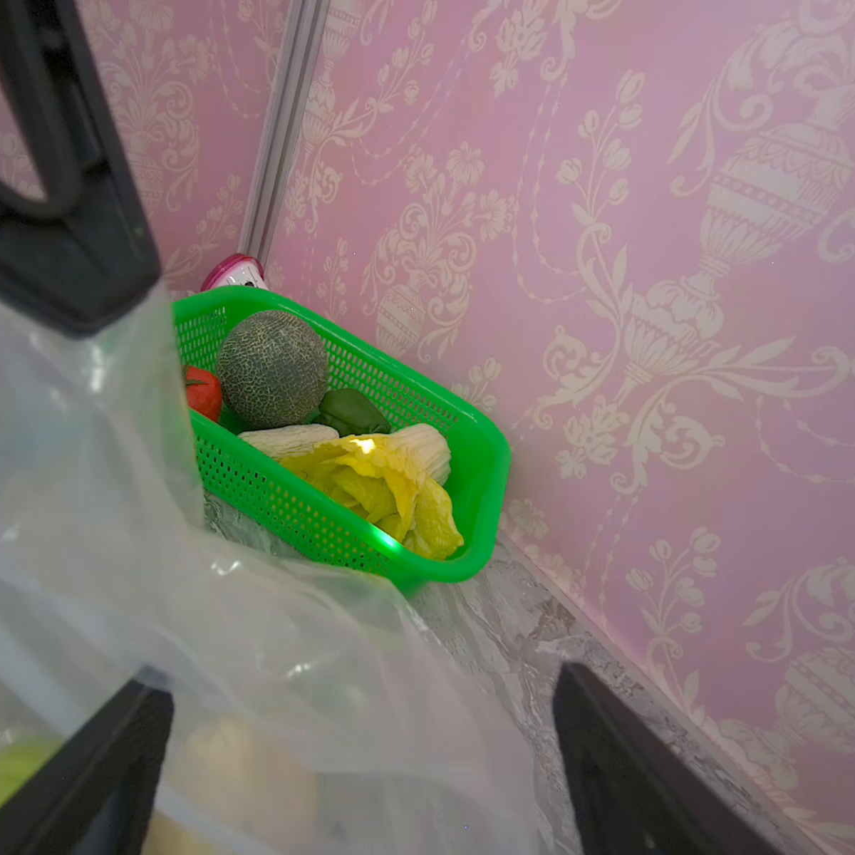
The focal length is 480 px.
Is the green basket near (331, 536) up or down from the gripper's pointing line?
down
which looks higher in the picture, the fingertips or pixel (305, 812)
the fingertips
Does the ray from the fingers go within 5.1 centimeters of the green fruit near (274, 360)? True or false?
false
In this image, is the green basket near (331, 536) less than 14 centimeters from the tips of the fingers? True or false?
false
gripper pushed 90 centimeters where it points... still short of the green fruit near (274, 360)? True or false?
false
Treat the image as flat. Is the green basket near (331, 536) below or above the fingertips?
above
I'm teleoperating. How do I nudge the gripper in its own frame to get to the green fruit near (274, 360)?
left 8.5 centimeters; down 7.3 centimeters; forward 37.9 centimeters
